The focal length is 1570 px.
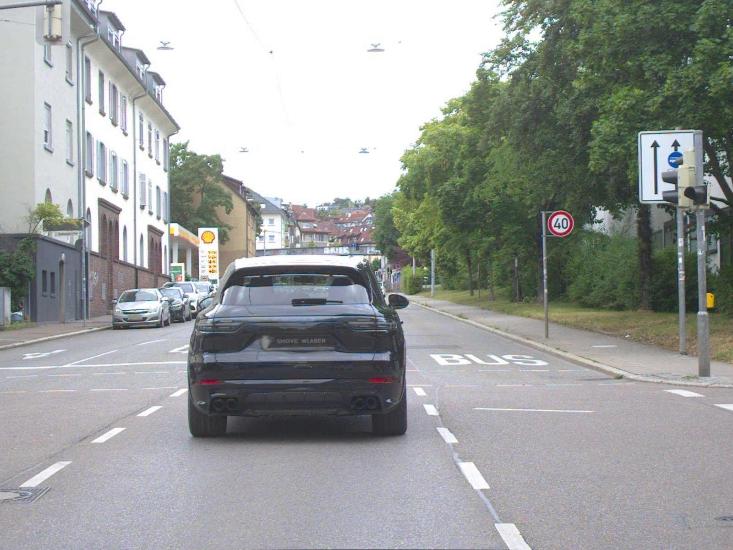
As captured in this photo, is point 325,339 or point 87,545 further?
point 325,339

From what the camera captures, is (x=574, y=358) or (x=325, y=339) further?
(x=574, y=358)

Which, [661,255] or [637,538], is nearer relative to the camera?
[637,538]

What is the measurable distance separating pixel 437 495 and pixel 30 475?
10.6 ft

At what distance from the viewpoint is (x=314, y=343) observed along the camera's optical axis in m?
13.3

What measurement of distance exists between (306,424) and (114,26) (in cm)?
6118

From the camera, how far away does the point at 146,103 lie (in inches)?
3086

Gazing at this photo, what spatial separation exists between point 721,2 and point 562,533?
2065 cm

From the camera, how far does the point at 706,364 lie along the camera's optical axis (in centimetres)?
2533

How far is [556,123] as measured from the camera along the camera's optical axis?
1691 inches

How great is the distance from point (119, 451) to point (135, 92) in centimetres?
6270

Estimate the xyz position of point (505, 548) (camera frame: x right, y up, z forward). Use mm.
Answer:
(746, -1458, 8432)

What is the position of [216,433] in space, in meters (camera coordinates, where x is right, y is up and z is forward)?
(-1.32, -1.39, 13.80)

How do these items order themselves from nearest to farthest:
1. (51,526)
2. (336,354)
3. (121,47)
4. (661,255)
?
(51,526), (336,354), (661,255), (121,47)

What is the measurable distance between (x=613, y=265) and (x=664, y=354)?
28.9 meters

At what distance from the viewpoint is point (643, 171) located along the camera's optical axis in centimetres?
3243

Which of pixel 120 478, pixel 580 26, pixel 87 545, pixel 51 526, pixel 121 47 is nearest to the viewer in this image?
pixel 87 545

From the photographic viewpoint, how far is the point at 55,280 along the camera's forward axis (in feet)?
179

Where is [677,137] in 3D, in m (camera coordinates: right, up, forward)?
(5.46, 2.40, 27.51)

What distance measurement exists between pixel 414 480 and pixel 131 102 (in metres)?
63.8

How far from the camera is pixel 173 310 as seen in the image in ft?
179

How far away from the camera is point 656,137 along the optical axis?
27.6 metres

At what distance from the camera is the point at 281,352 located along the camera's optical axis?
43.3ft
